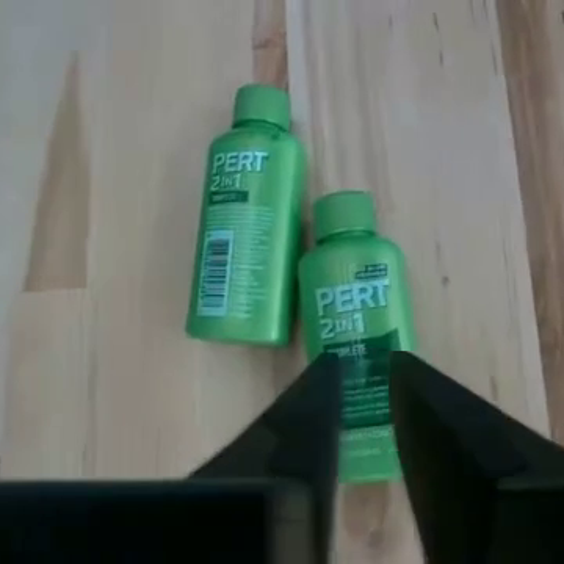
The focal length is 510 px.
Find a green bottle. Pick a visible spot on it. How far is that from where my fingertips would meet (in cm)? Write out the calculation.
Where the fingertips would meet: at (374, 369), depth ≈ 10.9 cm
Green bottle: at (253, 198), depth ≈ 18.1 cm
Ahead = object depth - fingertip depth = 18.1 - 10.9 = 7.2 cm
Right of the fingertips ≈ -3.6 cm
Down from the fingertips ≈ -4.8 cm
Total distance = sqrt(ahead^2 + right^2 + down^2) = sqrt(7.2^2 + (-3.6)^2 + (-4.8)^2) = 9.4 cm
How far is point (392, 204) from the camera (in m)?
0.20
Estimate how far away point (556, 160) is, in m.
0.19
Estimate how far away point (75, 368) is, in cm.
21.2
